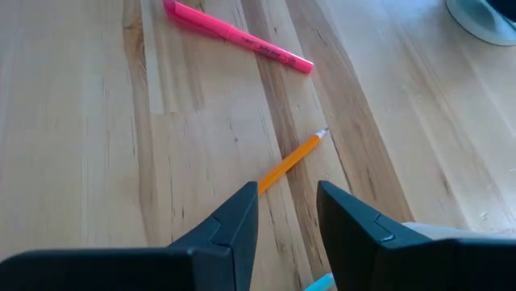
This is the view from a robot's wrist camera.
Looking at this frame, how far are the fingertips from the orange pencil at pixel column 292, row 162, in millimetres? about 81mm
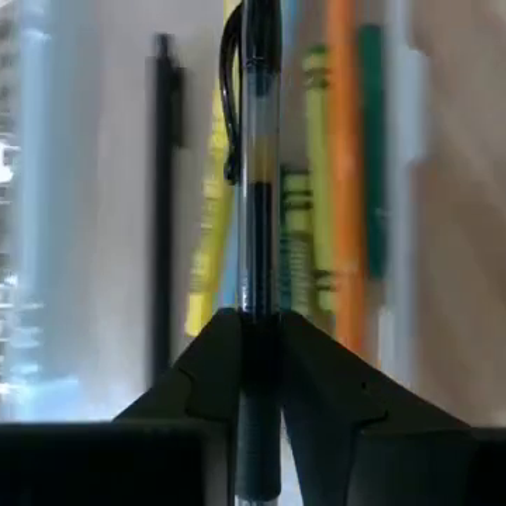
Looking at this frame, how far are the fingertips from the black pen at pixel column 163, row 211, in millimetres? about 76mm
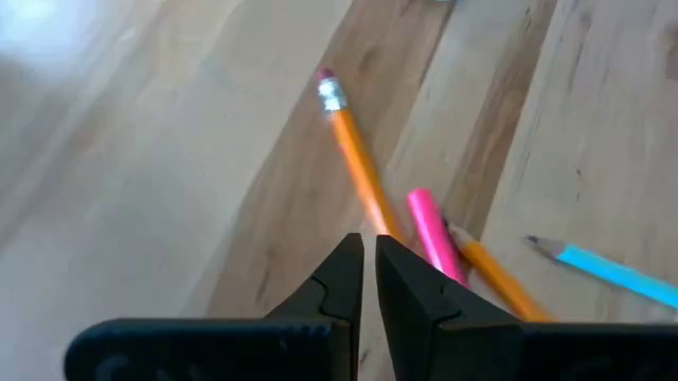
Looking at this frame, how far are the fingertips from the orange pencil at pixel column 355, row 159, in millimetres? about 41mm
